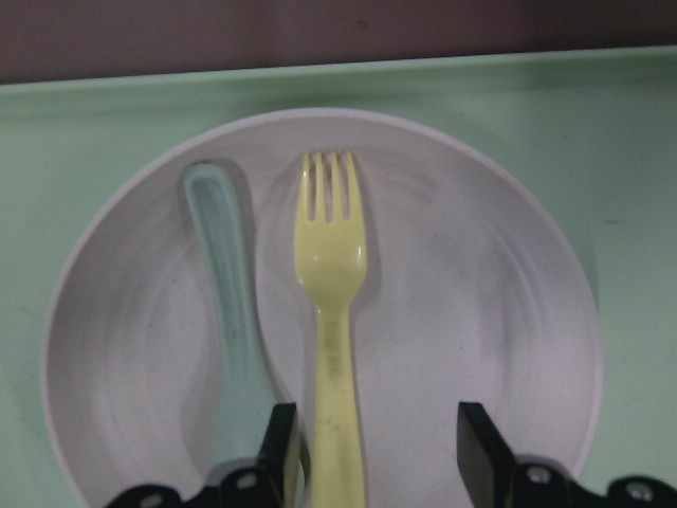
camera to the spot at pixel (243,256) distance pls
~7.2 in
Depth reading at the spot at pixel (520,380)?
~7.8 in
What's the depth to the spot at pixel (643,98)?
~7.2 in
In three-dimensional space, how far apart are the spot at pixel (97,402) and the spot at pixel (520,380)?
~6.6 in
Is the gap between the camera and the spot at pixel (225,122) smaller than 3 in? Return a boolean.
false
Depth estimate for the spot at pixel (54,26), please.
~6.8 in
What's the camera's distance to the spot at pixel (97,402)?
~7.3 in
